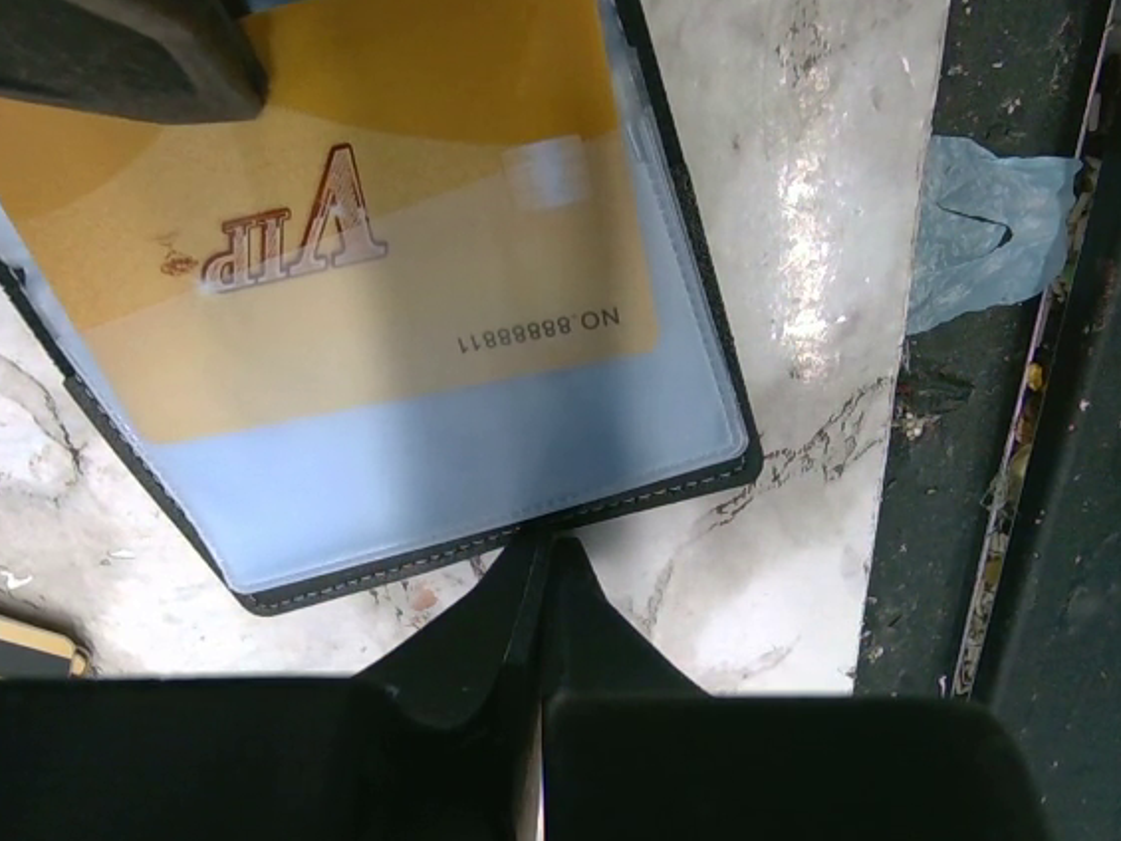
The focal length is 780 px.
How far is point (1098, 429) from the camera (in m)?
0.14
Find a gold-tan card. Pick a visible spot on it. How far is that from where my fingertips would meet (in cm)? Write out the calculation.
Where the fingertips would meet: at (545, 555), depth ≈ 14.9 cm
Gold-tan card: at (417, 229), depth ≈ 10.6 cm
Forward = object depth − fingertip depth = 10.6 − 14.9 = -4.3 cm
Right of the fingertips ≈ -1.6 cm
Down from the fingertips ≈ -5.0 cm
Distance = √(forward² + right² + down²) = √((-4.3)² + (-1.6)² + (-5.0)²) = 6.8 cm
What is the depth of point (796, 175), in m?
0.11
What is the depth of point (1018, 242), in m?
0.13
